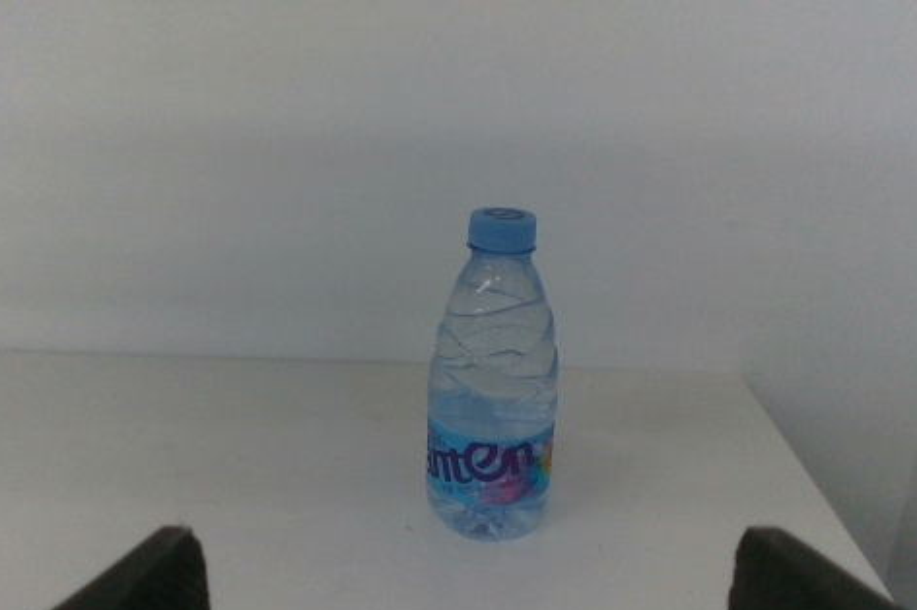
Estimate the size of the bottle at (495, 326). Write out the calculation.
Actual size ≈ 16.9 cm
Endpoints: (487, 538), (500, 208)
Apparent size = √((500 − 487)² + (538 − 208)²) = 330 px
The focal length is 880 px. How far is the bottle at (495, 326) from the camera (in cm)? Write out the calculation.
Depth = focal length × actual size / apparent size = 880 × 16.9 / 330 = 45.1 cm
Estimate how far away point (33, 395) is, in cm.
60.7
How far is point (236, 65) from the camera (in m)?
0.599
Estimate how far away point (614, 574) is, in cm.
44.0
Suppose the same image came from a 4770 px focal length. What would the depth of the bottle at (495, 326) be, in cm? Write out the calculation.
Depth = focal length × actual size / apparent size = 4770 × 16.9 / 330 = 244.3 cm
